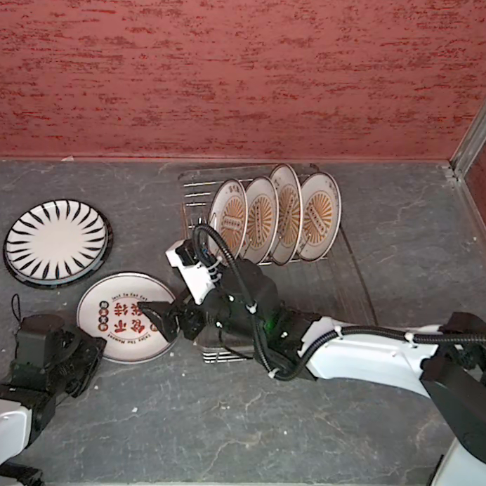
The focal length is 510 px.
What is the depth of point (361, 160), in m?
1.273
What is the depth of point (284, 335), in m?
0.676
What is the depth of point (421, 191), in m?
1.204
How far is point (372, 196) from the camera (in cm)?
119.0
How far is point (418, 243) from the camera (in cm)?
110.8
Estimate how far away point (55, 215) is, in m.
1.101
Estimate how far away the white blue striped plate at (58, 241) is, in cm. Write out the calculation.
Actual size ≈ 21.5 cm
Opposite edges: (21, 278), (95, 204)
Size in pixels = √((95 − 21)² + (278 − 204)²) = 105 px
Distance = focal length × actual size ÷ size in pixels = 510 × 21.5 ÷ 105 = 104.4 cm
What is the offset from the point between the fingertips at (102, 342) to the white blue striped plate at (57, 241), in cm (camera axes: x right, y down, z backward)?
-12.3, -17.0, -15.3
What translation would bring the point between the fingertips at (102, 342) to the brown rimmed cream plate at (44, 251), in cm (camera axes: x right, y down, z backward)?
-14.2, -15.2, -13.1
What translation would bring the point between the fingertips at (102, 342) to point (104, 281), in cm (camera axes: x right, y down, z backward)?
-1.0, -9.8, -8.4
